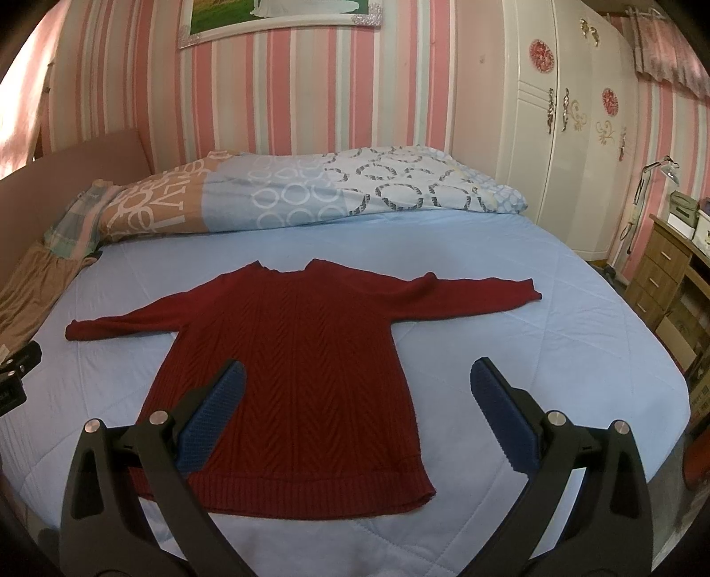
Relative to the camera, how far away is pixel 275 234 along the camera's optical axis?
32.78 inches

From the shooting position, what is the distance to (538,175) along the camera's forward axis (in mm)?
1243

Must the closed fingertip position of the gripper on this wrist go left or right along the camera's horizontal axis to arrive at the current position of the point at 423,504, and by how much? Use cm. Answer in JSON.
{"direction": "right", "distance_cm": 7.4}

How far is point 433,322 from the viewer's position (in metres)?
0.506

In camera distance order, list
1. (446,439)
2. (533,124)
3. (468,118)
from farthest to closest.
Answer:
1. (468,118)
2. (533,124)
3. (446,439)

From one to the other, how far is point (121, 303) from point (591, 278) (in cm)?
135.1

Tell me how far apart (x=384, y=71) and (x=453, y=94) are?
0.503 meters

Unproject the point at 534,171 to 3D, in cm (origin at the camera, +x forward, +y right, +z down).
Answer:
(123.6, 103.4, -64.7)

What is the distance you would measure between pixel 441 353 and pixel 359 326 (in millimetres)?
152

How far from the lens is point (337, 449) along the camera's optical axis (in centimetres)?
29.0

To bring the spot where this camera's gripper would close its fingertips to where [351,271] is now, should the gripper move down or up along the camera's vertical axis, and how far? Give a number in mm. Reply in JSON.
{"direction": "up", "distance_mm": 66}

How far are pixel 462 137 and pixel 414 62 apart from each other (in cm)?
61.6

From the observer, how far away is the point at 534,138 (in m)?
1.121

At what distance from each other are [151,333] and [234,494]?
0.394m

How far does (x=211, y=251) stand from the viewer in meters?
0.743

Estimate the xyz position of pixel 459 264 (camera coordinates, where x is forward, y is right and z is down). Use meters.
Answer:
(0.687, 0.276, -0.053)

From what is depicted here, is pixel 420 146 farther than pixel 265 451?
Yes

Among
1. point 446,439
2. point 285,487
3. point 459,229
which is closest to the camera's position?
point 285,487

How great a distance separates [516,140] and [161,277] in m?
1.673

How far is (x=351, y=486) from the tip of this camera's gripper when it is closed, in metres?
0.223

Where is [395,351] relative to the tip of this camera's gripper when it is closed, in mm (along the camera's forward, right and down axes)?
(304, 64, 72)

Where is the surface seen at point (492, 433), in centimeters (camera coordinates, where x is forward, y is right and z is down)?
(30.8, 19.2, 20.8)

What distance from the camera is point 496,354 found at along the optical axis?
0.429 metres

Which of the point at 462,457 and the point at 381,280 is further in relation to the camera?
the point at 381,280

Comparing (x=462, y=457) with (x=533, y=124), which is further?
(x=533, y=124)

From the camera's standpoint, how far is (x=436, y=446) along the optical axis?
302mm

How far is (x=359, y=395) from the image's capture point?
1.188 ft
